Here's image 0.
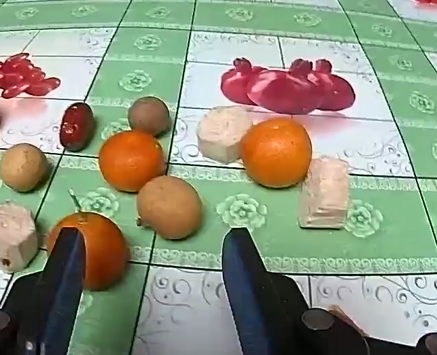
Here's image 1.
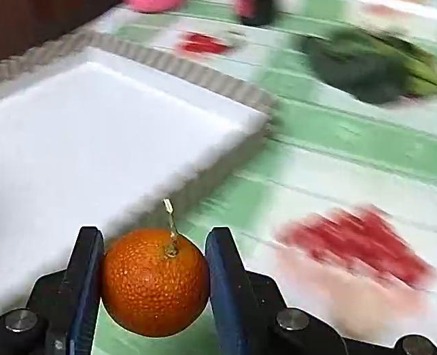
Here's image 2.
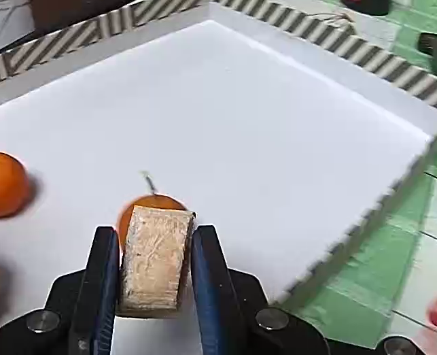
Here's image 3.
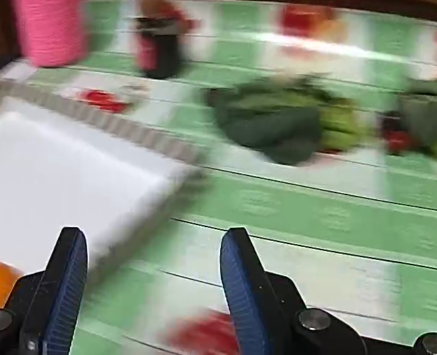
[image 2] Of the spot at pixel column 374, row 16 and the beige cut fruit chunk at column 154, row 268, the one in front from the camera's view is the beige cut fruit chunk at column 154, row 268.
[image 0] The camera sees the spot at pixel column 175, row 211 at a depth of 0.17m.
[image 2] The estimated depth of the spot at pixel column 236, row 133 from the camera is 0.24m.
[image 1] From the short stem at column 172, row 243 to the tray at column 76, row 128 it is 0.24m.
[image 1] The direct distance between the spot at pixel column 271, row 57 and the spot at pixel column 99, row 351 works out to 0.33m.
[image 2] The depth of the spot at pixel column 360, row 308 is 0.17m.
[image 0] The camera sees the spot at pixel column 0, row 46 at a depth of 0.29m.
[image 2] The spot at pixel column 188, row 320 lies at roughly 0.16m from the camera.
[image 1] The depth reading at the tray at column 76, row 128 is 0.32m.
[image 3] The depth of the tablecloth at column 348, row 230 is 0.27m.
